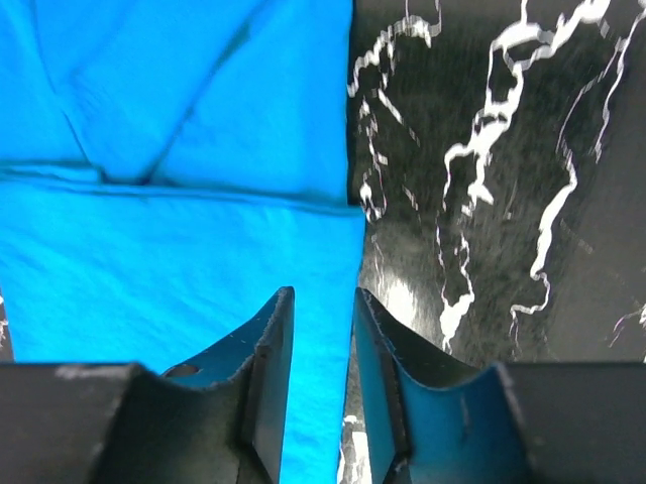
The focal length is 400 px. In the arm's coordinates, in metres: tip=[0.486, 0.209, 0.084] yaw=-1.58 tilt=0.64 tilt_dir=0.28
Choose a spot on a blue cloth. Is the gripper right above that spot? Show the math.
Blue cloth: at (174, 161)
Spot straight below the gripper: (348, 252)
Offset right in the picture ≈ -0.095 m
Offset up in the picture ≈ 0.048 m
Picture right, in the arm's axes = (cos(yaw), sin(yaw)) = (cos(-1.58), sin(-1.58)) = (-0.009, -1.000)
Picture up, in the arm's axes = (-sin(yaw), cos(yaw)) = (1.000, -0.009)
Move = offset right × picture right + offset up × picture up = -0.095 × (-0.009, -1.000) + 0.048 × (1.000, -0.009) = (0.049, 0.095) m
New position = tip + move = (0.486, 0.209) + (0.049, 0.095) = (0.535, 0.304) m
Distance to move = √(0.049² + 0.095²) = 0.107 m
Lined up (within 0.02 m)? 0.107 ≥ 0.02, so no
